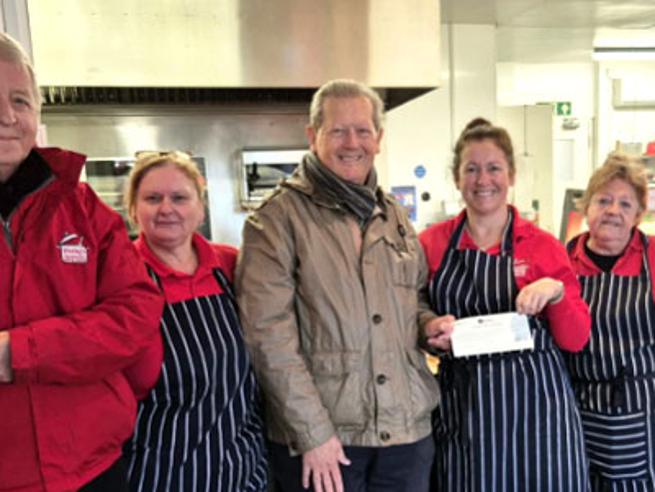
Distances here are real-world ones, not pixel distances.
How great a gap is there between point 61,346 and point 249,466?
0.62 meters

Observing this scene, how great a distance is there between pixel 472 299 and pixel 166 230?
34.2 inches

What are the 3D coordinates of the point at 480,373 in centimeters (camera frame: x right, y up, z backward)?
(42, -35, -157)

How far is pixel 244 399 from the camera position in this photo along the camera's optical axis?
1.36m

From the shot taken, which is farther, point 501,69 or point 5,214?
point 501,69

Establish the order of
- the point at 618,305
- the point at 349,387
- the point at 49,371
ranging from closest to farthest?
the point at 49,371, the point at 349,387, the point at 618,305

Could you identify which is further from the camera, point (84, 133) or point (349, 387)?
point (84, 133)

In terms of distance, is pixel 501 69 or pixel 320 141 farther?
pixel 501 69

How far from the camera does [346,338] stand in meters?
1.38

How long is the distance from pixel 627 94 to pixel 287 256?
303 inches

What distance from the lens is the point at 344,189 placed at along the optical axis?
1.45m

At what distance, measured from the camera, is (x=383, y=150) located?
380 cm

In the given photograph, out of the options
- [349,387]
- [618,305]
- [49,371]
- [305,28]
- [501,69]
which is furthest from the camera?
[501,69]

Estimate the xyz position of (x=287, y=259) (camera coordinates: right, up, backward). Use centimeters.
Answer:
(-10, -4, -141)

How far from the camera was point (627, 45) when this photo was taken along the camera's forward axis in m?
6.51

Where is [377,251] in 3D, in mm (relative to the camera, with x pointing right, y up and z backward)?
(129, -15, -1457)

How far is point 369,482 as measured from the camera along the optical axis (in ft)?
4.80

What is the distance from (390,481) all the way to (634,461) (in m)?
0.79

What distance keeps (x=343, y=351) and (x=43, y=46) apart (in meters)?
1.77

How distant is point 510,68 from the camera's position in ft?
24.5

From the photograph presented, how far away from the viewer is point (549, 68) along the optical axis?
771cm

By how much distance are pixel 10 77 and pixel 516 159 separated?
4.54 ft

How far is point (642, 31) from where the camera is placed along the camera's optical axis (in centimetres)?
586
